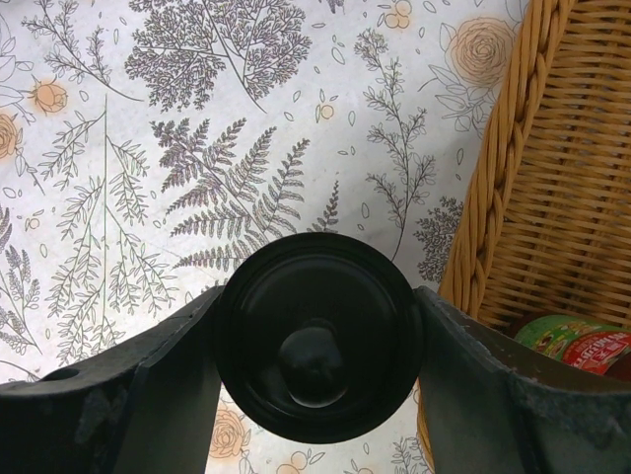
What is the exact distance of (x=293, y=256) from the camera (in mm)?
122

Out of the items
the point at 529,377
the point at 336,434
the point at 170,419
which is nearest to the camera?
the point at 529,377

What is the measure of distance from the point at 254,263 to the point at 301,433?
2.00 inches

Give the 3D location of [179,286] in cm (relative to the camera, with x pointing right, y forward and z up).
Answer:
(-7.6, 23.8, -2.8)

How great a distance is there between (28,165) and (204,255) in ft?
0.385

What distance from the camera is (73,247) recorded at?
24.4 cm

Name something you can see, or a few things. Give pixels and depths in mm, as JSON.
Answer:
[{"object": "red-labelled sauce bottle", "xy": [591, 341], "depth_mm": 154}, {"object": "wicker tray", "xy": [501, 179], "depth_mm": 171}]

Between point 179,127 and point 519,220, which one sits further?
point 179,127

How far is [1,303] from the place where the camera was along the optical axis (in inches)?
9.65

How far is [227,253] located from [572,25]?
0.220 m

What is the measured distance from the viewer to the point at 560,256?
8.60 inches

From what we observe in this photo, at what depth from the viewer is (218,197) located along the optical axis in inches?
9.42

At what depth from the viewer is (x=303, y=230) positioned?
0.770 ft

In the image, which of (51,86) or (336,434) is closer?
(336,434)

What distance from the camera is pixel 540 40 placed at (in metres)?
0.171

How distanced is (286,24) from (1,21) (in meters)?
0.169

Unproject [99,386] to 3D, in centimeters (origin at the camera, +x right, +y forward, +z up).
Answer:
(-3.2, 6.3, -2.2)

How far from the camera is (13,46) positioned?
252 millimetres
